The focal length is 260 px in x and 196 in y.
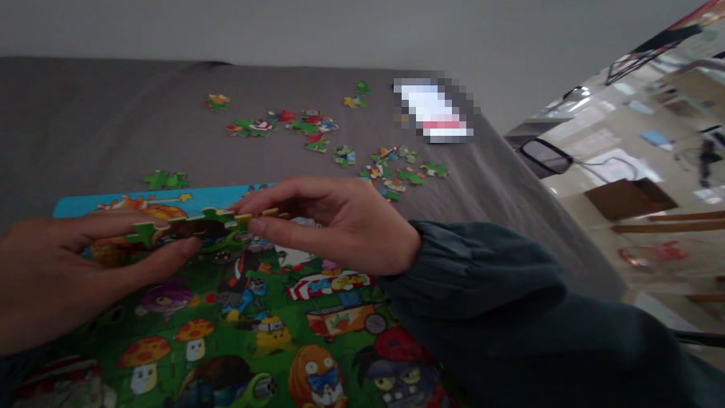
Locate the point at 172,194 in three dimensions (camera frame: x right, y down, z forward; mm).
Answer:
(-182, -11, 217)

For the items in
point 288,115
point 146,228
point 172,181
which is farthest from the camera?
point 288,115

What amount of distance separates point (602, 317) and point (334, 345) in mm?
187

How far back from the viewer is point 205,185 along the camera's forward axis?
236 mm

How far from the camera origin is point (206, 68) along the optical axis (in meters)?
0.297

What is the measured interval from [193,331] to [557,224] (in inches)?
16.48

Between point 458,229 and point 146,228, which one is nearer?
point 146,228

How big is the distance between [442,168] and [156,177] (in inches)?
13.21

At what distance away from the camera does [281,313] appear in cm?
20.6

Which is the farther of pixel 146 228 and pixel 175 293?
pixel 175 293

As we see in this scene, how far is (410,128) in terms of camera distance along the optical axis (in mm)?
369

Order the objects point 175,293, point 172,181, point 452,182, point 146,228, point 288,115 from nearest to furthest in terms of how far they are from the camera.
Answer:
point 146,228
point 175,293
point 172,181
point 288,115
point 452,182

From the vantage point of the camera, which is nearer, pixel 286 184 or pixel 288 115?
pixel 286 184

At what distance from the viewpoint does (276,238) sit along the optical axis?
0.500 ft

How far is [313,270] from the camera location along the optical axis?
0.757 feet

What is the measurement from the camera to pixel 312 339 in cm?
20.6

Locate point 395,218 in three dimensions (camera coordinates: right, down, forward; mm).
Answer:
(19, 11, 169)

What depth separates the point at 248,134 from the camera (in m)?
0.276

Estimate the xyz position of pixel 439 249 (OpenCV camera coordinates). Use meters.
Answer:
(0.045, 0.036, 0.171)

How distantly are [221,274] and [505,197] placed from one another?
351 mm

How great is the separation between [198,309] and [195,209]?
0.108m

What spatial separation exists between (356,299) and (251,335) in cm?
9.0

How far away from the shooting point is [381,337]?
0.739 feet
